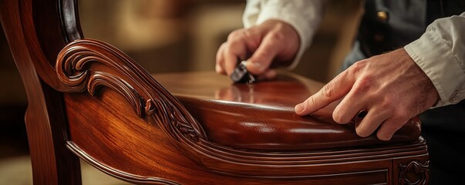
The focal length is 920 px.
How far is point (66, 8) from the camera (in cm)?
126.8
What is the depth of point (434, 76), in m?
1.217
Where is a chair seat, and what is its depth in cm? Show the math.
Location: (267, 113)
Edges: (154, 76), (413, 141)
Apparent size = sqrt((413 - 154)^2 + (141 - 76)^2) = 267 px
True size ≈ 35.0 cm
Distance = focal length * true size / apparent size = 920 * 35.0 / 267 = 120.6 cm
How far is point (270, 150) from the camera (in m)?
1.171
